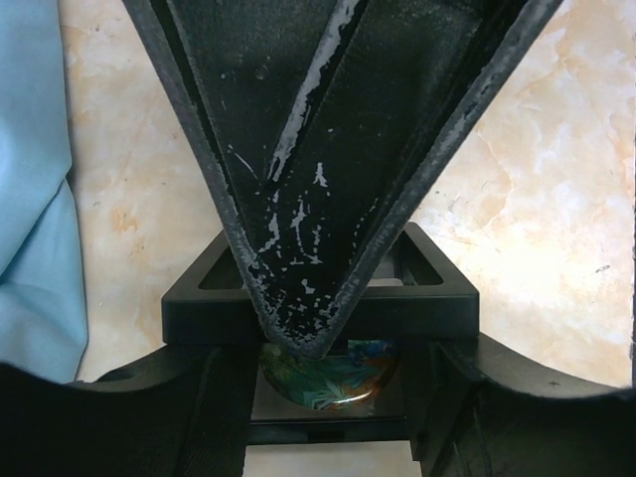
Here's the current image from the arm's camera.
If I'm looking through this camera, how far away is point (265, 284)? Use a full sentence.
The z-distance from the camera to point (265, 284) is 8.0 centimeters.
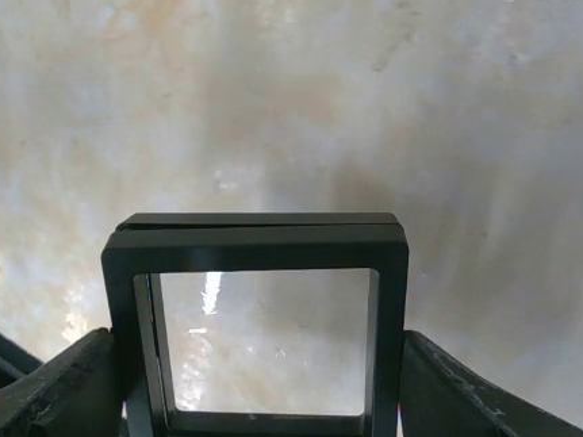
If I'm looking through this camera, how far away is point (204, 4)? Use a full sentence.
The z-distance from the camera to point (204, 4) is 18.7 centimeters.
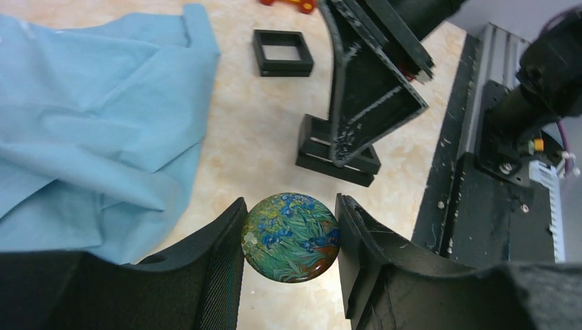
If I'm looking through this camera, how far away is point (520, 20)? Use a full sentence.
The z-distance from the camera to point (520, 20) is 57.8 centimeters.
